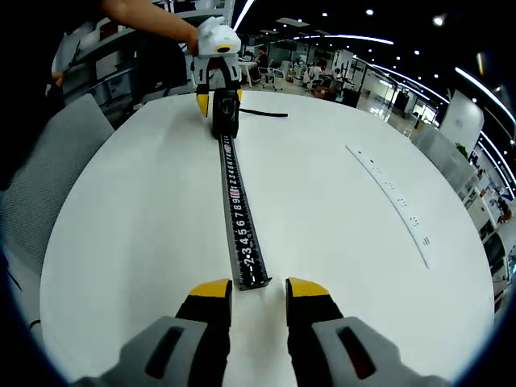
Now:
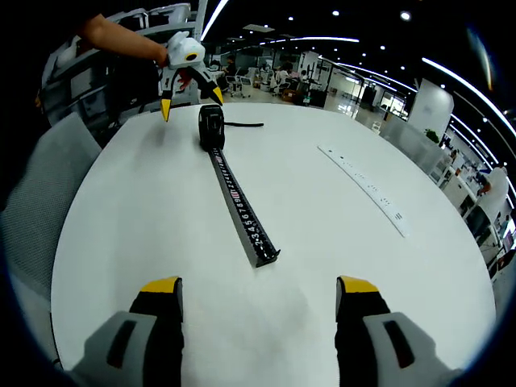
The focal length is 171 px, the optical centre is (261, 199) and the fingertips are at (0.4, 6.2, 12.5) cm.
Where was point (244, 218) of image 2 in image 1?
[238, 226]
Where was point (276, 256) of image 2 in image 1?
[266, 282]
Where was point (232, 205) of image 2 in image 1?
[228, 207]
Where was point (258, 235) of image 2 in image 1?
[250, 251]
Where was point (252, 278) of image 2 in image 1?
[236, 300]
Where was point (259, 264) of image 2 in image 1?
[243, 288]
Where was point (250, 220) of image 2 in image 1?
[245, 229]
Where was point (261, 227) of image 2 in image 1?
[256, 241]
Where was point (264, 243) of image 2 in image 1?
[256, 262]
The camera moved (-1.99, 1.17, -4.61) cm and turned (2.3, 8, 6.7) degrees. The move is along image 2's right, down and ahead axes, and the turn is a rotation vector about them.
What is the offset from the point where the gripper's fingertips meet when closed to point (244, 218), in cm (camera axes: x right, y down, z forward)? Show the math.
Match in image 1: (238, 226)
Lens distortion: small
Corrected for the turn = (238, 226) rotated by (-2.3, -8, -6.7) degrees = (217, 238)
Shift in x = 217 − 244 = -27 px
Pixels from centre = 217 − 261 = -44 px
Depth = (focal length × move right − pixels from centre × move ahead) ÷ shift = (171 × (-1.99) − (-44) × (-4.61)) ÷ (-27) = (-340.29 − 202.84) ÷ (-27) = -543.13 ÷ (-27) = 20.1 cm
Right of the camera ≈ -1.9 cm
Down from the camera ≈ 2.4 cm
From the fingertips = (right, down, depth) − fingertips = (-1.9, 2.4, 20.1) − (0.4, 6.2, 12.5) = (-2.3, -3.8, 7.6) cm
Between the fingers? no
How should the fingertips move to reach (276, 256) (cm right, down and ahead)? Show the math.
Match in image 1: (266, 282)
Lens distortion: small
Corrected for the turn = (266, 282) rotated by (-2.3, -8, -6.7) degrees = (252, 291)
Shift in y = 291 − 256 = 35 px
Pixels from centre = 291 − 199 = 92 px
Depth = (focal length × move down − pixels from centre × move ahead) ÷ shift = (171 × 1.17 − 92 × (-4.61)) ÷ 35 = (200.07 − (-424.12)) ÷ 35 = 624.19 ÷ 35 = 17.8 cm
Right of the camera ≈ 1.6 cm
Down from the camera ≈ 6.3 cm
From the fingertips = (right, down, depth) − fingertips = (1.6, 6.3, 17.8) − (0.4, 6.2, 12.5) = (1.2, 0.1, 5.3) cm
Between the fingers? no
